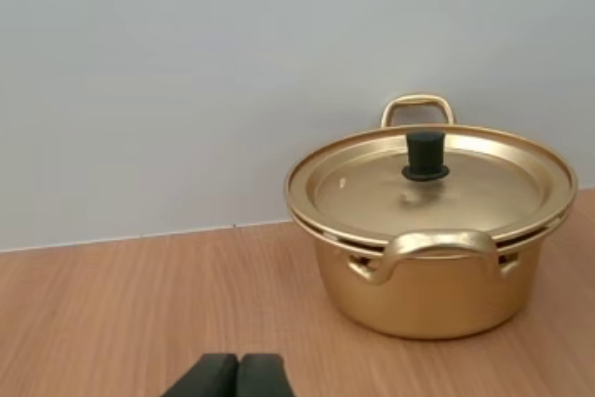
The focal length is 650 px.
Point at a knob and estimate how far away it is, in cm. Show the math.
Pixel: (425, 152)
Edge pixels: (425, 130), (425, 180)
Size in the image = 180 - 130 = 50 px
Real size ≈ 2.9 cm
Depth = focal length · real size / size in the image = 650 · 2.9 / 50 = 37.7 cm
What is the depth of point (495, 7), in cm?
45.2
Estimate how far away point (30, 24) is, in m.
0.429
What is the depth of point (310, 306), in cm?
40.8
